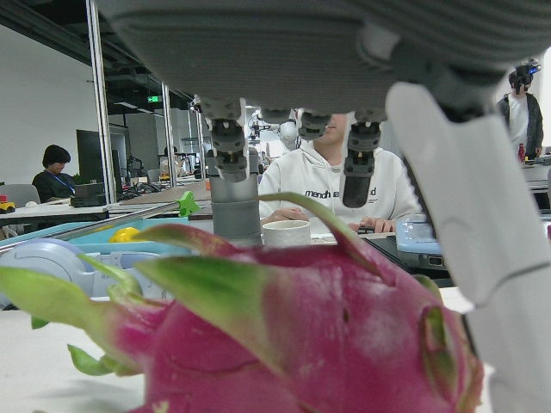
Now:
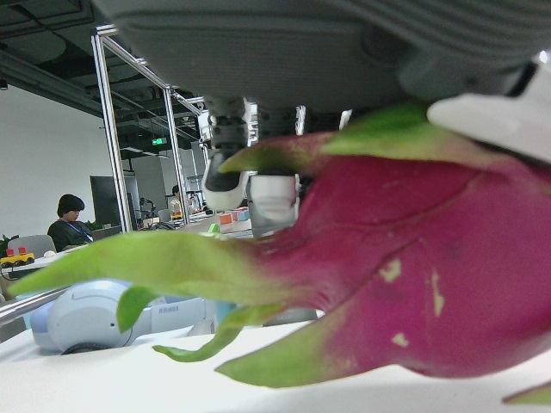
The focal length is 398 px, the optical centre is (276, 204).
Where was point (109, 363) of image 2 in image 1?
hidden
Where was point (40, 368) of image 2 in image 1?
out of view
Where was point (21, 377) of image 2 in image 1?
out of view
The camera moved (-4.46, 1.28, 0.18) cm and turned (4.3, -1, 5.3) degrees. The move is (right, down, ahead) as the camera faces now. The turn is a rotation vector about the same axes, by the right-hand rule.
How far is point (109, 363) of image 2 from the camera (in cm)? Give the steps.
Match in image 1: hidden, so can't triangulate
Estimated depth ≈ 36.2 cm
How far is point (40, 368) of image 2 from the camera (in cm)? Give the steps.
Match in image 1: out of view, so can't triangulate
Estimated depth ≈ 37.7 cm
